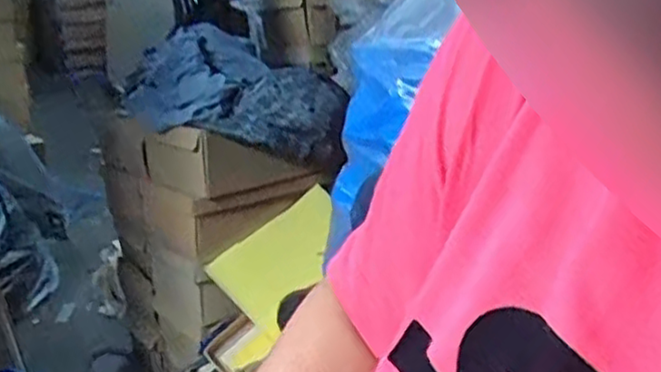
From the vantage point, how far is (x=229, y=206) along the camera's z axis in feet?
3.518

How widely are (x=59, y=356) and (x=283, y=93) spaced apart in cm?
78.6

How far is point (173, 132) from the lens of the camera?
3.428ft

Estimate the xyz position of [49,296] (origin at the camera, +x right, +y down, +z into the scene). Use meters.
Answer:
(-0.646, 0.254, 1.612)

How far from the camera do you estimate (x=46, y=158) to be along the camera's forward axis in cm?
203.1

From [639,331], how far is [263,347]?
0.977 metres

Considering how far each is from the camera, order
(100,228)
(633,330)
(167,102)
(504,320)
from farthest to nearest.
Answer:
(100,228)
(167,102)
(504,320)
(633,330)

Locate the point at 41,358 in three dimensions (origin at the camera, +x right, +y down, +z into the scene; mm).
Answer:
(-566, 339, 1373)

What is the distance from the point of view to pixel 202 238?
105.8 cm

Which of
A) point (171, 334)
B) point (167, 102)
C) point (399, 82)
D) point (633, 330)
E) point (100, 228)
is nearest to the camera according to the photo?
point (633, 330)

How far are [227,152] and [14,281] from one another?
723 millimetres

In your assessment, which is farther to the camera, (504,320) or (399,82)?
(399,82)

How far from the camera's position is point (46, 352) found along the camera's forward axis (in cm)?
139.3

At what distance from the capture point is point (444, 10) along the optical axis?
0.817 metres

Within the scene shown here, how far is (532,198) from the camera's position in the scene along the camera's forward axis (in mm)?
211

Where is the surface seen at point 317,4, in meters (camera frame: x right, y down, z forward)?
(-0.024, -0.334, 1.294)

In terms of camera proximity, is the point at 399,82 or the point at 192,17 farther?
the point at 192,17

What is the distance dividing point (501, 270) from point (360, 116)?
643 mm

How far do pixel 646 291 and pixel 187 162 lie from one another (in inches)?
35.43

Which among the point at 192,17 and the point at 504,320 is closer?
the point at 504,320

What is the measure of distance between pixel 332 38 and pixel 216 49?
0.810ft

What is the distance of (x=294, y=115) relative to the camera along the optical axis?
1.034 meters

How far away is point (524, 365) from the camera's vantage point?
0.188 metres
